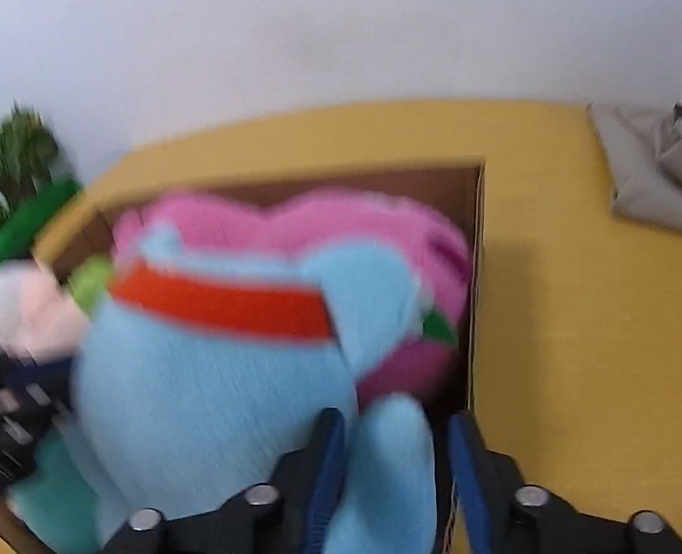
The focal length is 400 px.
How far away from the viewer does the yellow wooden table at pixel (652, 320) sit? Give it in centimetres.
About 23.8 centimetres.
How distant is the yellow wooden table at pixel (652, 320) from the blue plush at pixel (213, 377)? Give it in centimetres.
About 30.7 centimetres.
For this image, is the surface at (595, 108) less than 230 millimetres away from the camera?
No.
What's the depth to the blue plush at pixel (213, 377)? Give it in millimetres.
About 114 millimetres.
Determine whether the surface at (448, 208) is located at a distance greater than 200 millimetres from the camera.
Yes.
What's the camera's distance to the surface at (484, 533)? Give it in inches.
About 2.5 inches.
